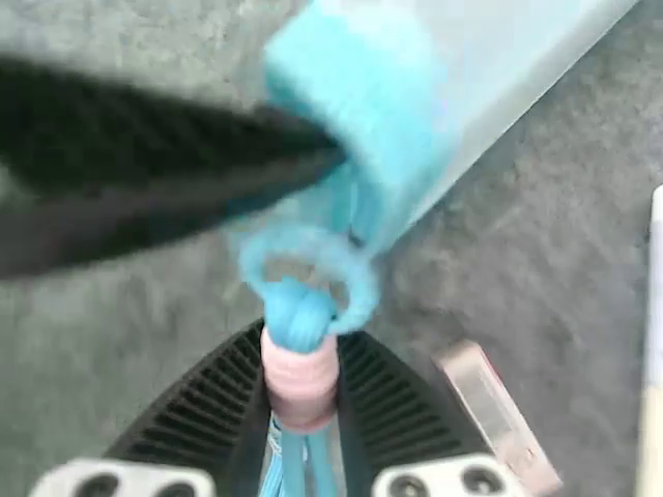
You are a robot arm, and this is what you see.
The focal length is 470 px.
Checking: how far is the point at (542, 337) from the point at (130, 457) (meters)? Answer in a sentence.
A string stretched from the point at (542, 337) to the point at (130, 457) would measure 0.156 meters.

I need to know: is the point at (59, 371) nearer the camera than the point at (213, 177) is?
no

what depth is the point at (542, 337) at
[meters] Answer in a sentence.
Along the camera's viewing axis, the point at (542, 337) is 0.184 meters out.

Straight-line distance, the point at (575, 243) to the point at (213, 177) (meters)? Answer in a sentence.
The actual distance between the point at (575, 243) and the point at (213, 177) is close to 0.161 meters.

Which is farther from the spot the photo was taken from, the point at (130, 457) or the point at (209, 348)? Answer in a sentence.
Seen from the camera, of the point at (130, 457) and the point at (209, 348) the further one is the point at (209, 348).

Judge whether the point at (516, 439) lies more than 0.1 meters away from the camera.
yes

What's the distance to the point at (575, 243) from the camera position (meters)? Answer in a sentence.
The point at (575, 243) sits 0.188 meters from the camera.

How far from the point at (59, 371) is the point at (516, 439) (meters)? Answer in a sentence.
The point at (516, 439) and the point at (59, 371) sit about 0.166 meters from each other.

